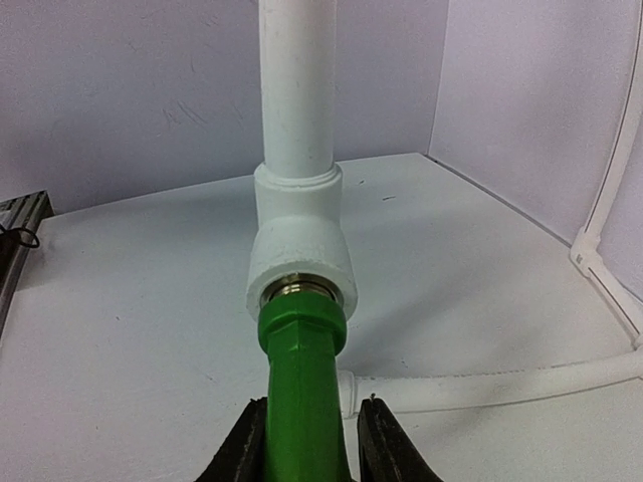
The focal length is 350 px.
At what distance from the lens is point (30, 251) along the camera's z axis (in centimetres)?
36.1

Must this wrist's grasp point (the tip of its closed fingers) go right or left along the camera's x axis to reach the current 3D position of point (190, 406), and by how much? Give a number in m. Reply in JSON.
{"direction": "left", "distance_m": 0.092}

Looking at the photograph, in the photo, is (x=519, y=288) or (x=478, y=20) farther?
(x=478, y=20)

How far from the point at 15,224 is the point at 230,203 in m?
0.334

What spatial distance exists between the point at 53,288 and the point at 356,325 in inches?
12.95

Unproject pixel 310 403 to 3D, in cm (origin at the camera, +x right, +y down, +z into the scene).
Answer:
(-0.1, 3.9, 7.8)

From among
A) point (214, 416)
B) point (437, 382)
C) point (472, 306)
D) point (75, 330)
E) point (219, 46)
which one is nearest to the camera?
point (214, 416)

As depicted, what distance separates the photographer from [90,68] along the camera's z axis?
377 millimetres

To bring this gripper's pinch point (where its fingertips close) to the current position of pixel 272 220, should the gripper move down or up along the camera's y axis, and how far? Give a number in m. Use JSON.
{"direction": "up", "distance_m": 0.059}

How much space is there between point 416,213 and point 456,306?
184mm

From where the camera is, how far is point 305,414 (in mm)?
75

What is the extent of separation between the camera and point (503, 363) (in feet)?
0.843

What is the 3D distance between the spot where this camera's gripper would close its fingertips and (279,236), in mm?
62

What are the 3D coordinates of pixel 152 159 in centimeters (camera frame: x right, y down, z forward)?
(-25.3, -12.9, 49.1)

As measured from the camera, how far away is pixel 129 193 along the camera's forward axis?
0.503 metres

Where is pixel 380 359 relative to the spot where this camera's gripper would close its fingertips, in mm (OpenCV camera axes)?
(51, 44, 172)

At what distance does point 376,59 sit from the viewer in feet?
1.792

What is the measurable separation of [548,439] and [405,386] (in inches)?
4.98

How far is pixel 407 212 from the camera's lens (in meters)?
0.471

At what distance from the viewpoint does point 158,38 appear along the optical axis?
1.305 feet

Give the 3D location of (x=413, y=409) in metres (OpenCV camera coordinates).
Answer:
(0.073, 0.123, 0.226)

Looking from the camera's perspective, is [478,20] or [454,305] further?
[478,20]

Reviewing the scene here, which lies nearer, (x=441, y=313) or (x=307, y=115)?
(x=307, y=115)

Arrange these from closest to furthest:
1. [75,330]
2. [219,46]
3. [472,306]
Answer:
[75,330]
[472,306]
[219,46]

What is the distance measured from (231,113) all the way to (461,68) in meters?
0.439

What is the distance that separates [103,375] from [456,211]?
47.9cm

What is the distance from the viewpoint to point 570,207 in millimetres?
436
